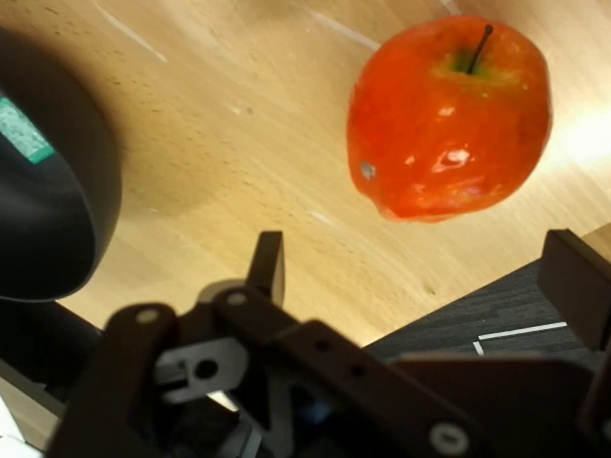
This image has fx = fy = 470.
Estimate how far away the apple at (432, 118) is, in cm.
17.0
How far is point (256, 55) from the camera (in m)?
0.231
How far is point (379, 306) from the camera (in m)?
0.324
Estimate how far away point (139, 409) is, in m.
0.081
